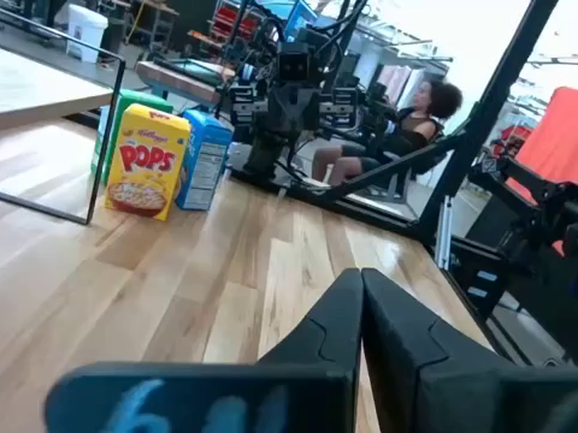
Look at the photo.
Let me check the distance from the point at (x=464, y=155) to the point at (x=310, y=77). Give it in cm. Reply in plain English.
Straight-line distance, the point at (x=464, y=155) to the point at (x=310, y=77): 35.4 cm.
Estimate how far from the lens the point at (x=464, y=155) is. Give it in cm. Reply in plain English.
The point at (x=464, y=155) appears at a camera distance of 72.5 cm.
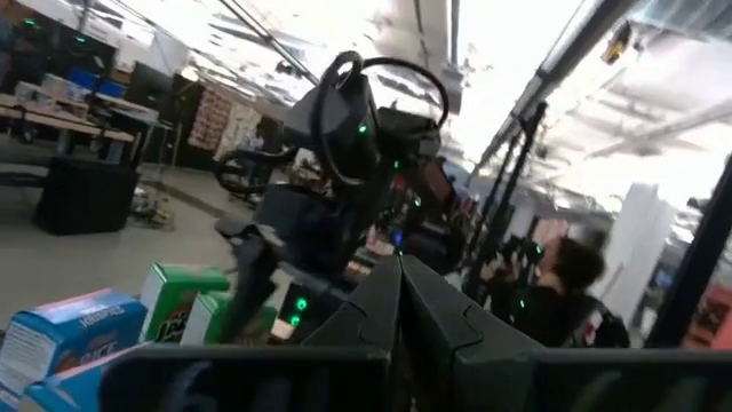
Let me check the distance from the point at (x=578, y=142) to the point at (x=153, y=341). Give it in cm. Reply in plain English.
Straight-line distance, the point at (x=578, y=142) to the point at (x=153, y=341): 518.6 cm.
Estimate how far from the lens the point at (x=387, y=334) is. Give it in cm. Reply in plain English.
The point at (x=387, y=334) appears at a camera distance of 6.2 cm.
